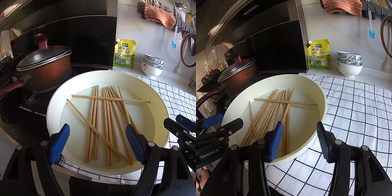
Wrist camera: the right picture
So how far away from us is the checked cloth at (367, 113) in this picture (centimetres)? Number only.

21.7

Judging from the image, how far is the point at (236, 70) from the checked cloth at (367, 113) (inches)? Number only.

17.9

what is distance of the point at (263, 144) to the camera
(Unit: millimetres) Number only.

70

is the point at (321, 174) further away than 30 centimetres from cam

nope

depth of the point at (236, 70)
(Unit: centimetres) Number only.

27.0

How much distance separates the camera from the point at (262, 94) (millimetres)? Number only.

350

